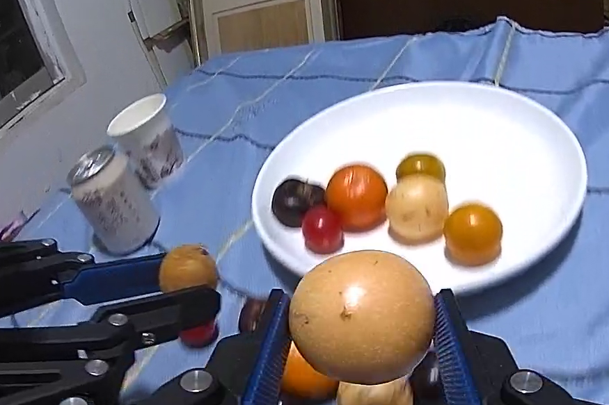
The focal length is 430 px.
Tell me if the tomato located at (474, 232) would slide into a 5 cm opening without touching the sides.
Yes.

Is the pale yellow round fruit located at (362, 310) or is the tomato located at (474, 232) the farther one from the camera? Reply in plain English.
Measured from the camera, the farther of the pale yellow round fruit located at (362, 310) and the tomato located at (474, 232) is the tomato.

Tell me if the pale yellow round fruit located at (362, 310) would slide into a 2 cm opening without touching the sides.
No.

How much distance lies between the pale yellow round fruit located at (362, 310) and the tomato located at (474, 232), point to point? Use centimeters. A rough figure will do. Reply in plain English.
A straight line from the pale yellow round fruit located at (362, 310) to the tomato located at (474, 232) would be 17 cm long.

